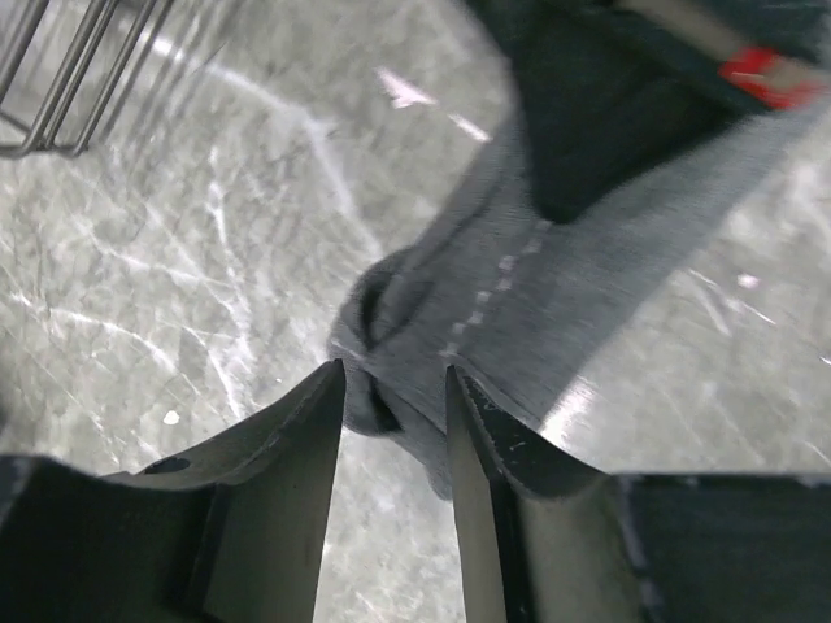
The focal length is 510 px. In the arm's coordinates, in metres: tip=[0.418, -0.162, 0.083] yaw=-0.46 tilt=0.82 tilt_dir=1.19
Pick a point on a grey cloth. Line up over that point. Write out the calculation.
Grey cloth: pixel (509, 295)
Spot straight below the gripper: (409, 354)
Offset right in the image: about 0.038 m
Offset up in the image: about 0.023 m
Image right, in the arm's axes = (cos(yaw), sin(yaw)) = (cos(-0.46), sin(-0.46)) = (0.896, -0.444)
Image up, in the arm's axes = (-sin(yaw), cos(yaw)) = (0.444, 0.896)
Move = offset right * image right + offset up * image up = 0.038 * (0.896, -0.444) + 0.023 * (0.444, 0.896) = (0.044, 0.004) m
Target = tip + move = (0.418, -0.162) + (0.044, 0.004) = (0.462, -0.158) m
Length of the move = sqrt(0.044^2 + 0.004^2) = 0.044 m
Lined up before the move (within 0.02 m)? 0.044 >= 0.02, so no
